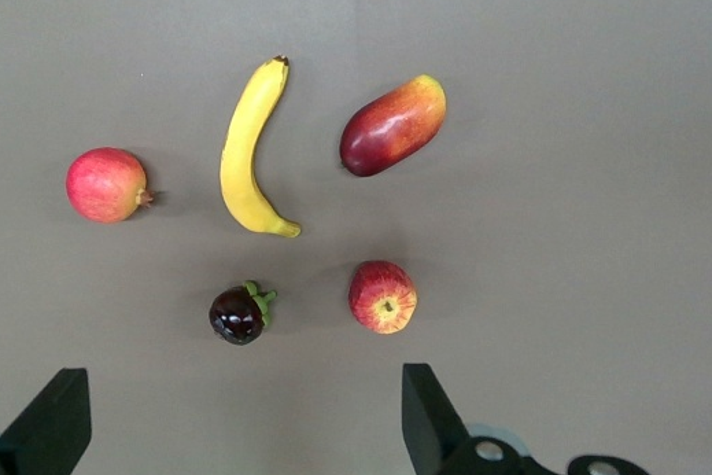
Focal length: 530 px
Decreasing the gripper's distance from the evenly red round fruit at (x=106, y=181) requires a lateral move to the left.
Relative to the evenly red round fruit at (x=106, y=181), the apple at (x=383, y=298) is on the right in the image.
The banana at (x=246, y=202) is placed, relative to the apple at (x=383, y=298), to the left in this shot.
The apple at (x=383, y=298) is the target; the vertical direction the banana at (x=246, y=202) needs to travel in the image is down.
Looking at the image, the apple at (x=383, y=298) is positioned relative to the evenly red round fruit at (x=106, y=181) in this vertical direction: down.
